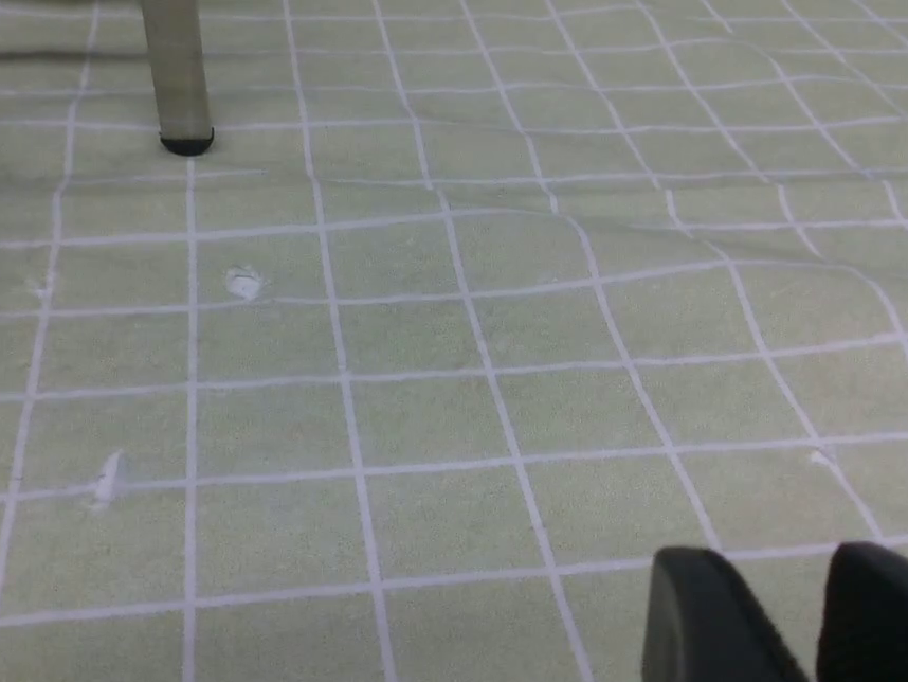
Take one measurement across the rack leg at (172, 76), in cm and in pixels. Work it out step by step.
Real size: about 2.1 cm
Edge pixels: (153, 79), (204, 72)
Size in the image = sqrt((204 - 153)^2 + (79 - 72)^2) = 51 px
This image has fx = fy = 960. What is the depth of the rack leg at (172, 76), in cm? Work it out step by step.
Depth = focal length * real size / size in the image = 960 * 2.1 / 51 = 39.5 cm
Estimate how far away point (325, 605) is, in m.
0.25
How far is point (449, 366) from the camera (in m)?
0.31
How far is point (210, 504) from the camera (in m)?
0.27
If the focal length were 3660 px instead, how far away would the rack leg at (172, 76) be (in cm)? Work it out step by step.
Depth = focal length * real size / size in the image = 3660 * 2.1 / 51 = 150.7 cm
